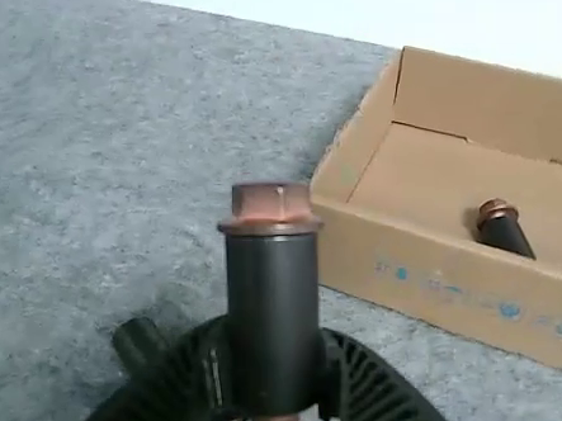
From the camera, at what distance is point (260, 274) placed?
106 millimetres

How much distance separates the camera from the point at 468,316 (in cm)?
23.3

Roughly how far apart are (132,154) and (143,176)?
0.078 ft

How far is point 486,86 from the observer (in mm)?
322

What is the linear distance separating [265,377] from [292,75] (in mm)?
333

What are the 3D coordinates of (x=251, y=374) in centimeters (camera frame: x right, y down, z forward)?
(-0.5, 3.1, 10.7)

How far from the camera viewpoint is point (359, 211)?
0.227 metres

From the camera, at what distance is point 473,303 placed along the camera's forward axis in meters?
0.228

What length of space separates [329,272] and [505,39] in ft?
0.855

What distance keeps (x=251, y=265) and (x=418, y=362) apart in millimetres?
149

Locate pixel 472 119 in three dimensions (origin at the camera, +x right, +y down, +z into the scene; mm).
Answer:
(114, -54, 338)

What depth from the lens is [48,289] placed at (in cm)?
25.9

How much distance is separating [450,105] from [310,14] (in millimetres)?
171

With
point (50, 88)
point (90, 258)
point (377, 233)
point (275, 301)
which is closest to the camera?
point (275, 301)

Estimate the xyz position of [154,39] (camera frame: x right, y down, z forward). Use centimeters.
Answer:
(-9.7, -13.1, 45.1)

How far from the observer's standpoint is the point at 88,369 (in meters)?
0.228

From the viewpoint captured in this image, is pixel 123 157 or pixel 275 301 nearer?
pixel 275 301

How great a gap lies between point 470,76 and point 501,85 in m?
0.018

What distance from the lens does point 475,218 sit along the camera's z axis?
29.7cm

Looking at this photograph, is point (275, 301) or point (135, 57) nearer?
point (275, 301)

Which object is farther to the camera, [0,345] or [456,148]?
[456,148]

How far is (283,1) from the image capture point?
462 mm

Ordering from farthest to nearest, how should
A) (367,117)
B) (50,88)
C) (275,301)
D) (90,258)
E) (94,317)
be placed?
1. (50,88)
2. (367,117)
3. (90,258)
4. (94,317)
5. (275,301)
